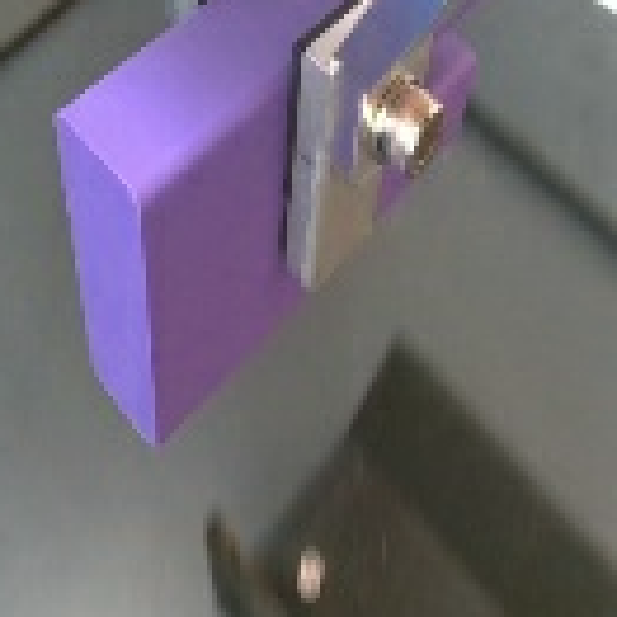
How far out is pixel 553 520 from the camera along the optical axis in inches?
10.95

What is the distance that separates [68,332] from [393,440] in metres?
0.15

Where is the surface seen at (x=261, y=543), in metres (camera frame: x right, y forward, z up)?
(-0.019, 0.296, -0.071)

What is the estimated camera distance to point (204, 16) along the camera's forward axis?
13.0cm

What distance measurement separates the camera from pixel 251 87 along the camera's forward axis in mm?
122

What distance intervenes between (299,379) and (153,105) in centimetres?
22.2

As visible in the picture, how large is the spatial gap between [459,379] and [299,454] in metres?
0.08

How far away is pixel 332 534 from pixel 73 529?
0.11 meters

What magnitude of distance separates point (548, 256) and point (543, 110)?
54mm

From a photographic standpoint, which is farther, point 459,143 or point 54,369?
point 459,143

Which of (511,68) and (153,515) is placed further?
(511,68)

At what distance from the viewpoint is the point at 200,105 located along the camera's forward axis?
11.9 centimetres

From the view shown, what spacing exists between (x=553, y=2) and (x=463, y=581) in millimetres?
212

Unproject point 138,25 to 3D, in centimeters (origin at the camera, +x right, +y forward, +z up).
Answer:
(-9.7, 41.4, 12.0)

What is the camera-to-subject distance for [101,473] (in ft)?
1.02

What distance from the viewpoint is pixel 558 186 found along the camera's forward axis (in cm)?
37.8

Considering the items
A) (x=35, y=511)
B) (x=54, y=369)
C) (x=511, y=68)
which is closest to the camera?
(x=35, y=511)

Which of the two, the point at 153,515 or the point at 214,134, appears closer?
the point at 214,134

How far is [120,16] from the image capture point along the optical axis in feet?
1.36

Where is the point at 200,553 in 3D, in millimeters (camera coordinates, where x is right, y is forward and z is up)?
(-45, 299, -76)

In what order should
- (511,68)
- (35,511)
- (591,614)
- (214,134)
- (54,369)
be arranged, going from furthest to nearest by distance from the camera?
(511,68) > (54,369) > (35,511) > (591,614) > (214,134)

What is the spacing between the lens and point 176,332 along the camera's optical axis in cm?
13.1

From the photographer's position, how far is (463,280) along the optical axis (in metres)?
0.36
